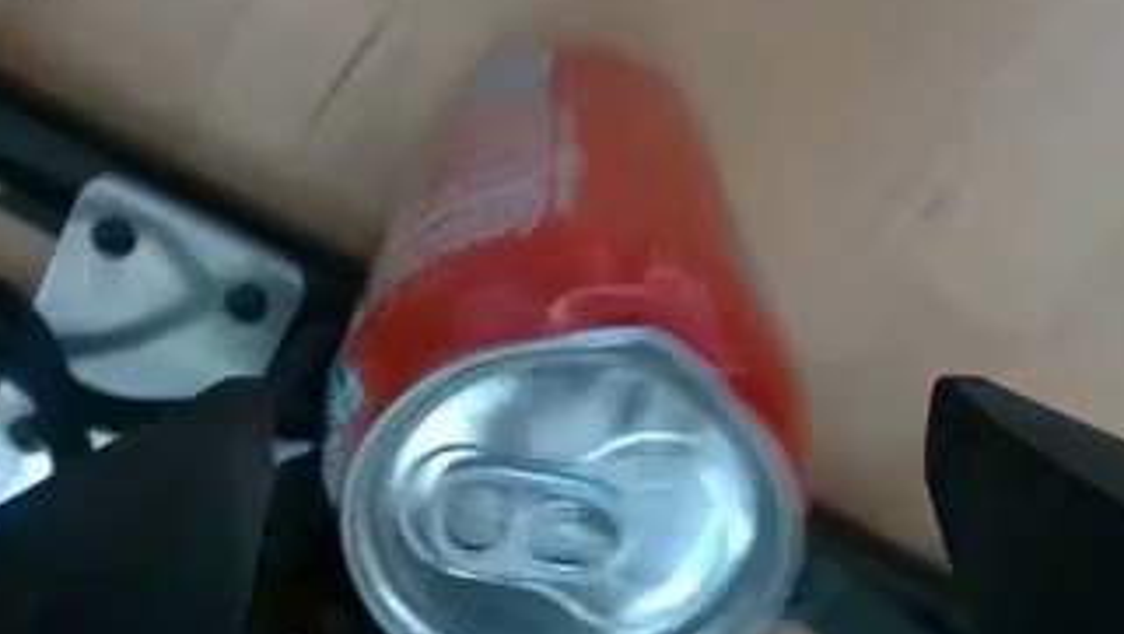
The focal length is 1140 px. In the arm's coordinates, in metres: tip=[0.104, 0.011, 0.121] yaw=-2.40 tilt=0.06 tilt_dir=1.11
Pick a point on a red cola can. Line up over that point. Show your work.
Red cola can: pixel (565, 457)
Where the gripper would land: (587, 323)
Error right in the picture ~ -0.001 m
Error up in the picture ~ -0.016 m
Picture right, in the arm's axes = (cos(yaw), sin(yaw)) = (cos(-2.40), sin(-2.40)) = (-0.737, -0.675)
Picture up, in the arm's axes = (-sin(yaw), cos(yaw)) = (0.675, -0.737)
Move = error right * picture right + error up * picture up = -0.001 * (-0.737, -0.675) + (-0.016) * (0.675, -0.737) = (-0.010, 0.012) m
Goal = tip + move = (0.104, 0.011) + (-0.010, 0.012) = (0.094, 0.023) m
Distance to move = sqrt((-0.010)**2 + 0.012**2) = 0.016 m
Lined up before moving (within 0.02 m)? 0.016 < 0.02, so yes
